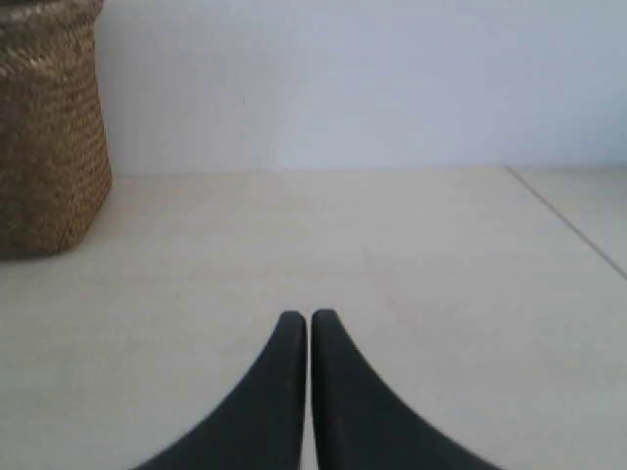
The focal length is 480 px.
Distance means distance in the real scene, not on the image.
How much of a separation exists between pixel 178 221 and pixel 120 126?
7.05 inches

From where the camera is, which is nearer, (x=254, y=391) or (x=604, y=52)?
(x=254, y=391)

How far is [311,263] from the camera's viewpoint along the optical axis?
50.9 centimetres

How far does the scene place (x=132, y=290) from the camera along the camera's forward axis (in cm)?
46.3

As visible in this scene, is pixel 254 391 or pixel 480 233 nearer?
pixel 254 391

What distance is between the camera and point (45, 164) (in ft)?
1.53

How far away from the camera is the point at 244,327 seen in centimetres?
42.0

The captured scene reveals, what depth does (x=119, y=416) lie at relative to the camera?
1.107ft

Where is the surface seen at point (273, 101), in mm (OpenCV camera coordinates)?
(-52, -155, 662)

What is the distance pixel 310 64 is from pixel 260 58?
0.07 meters

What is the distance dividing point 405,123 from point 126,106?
0.38 metres

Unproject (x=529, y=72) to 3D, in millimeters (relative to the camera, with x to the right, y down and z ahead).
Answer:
(301, -196, 674)

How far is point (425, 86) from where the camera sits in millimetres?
671

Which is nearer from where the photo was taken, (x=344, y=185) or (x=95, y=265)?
(x=95, y=265)

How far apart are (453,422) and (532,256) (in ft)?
0.85

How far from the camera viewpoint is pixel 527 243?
55.5 centimetres

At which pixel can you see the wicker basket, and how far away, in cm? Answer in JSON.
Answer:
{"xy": [50, 131], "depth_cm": 45.8}

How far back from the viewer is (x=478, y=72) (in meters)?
0.67
